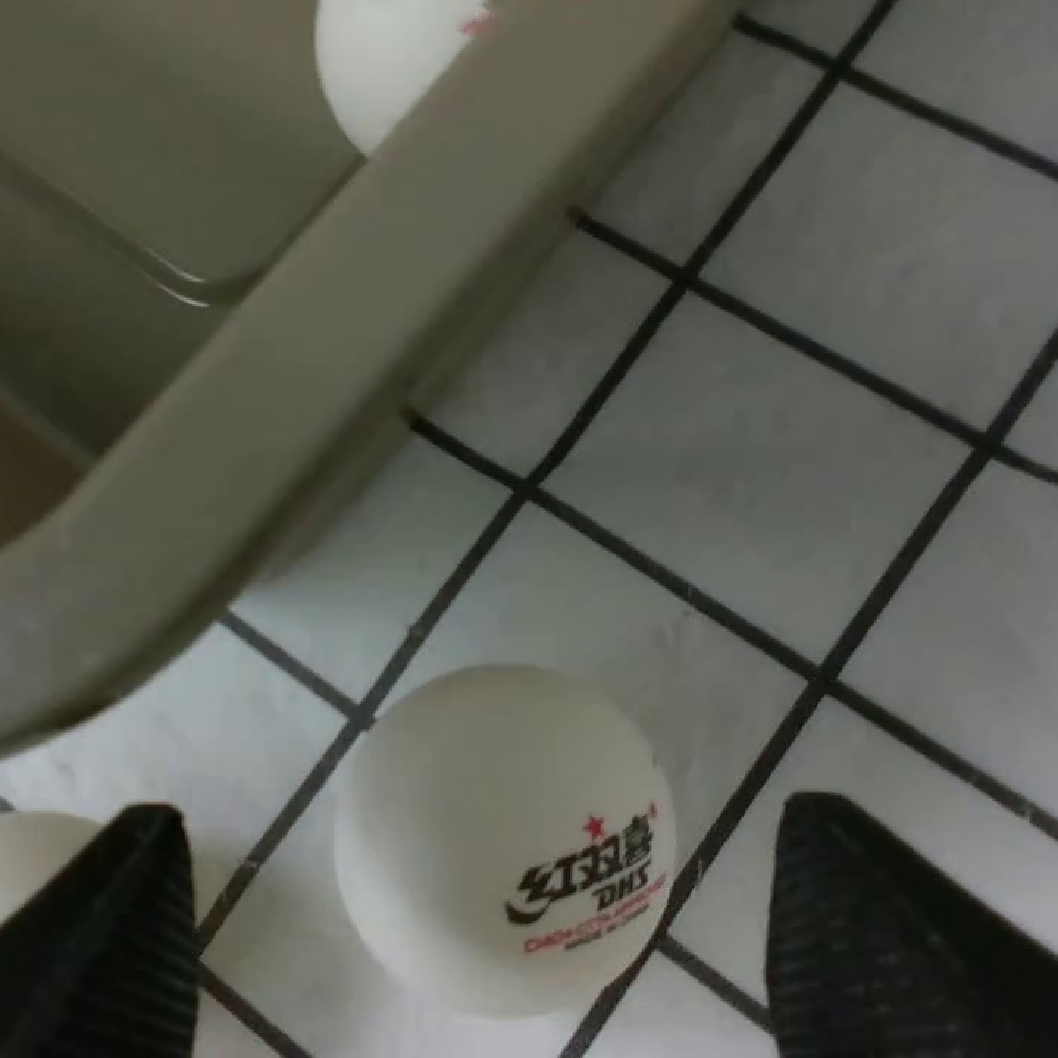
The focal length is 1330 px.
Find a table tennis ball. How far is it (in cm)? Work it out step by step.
Pixel: (504, 839)
Opposite edges: (334, 841), (675, 841)
Size in the image = 675 − 334 = 341 px
True size ≈ 3.8 cm
Depth = focal length × true size / size in the image = 1330 × 3.8 / 341 = 14.8 cm
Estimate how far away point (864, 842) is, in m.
0.104
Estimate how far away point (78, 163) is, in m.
0.215
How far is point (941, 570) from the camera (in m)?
0.176
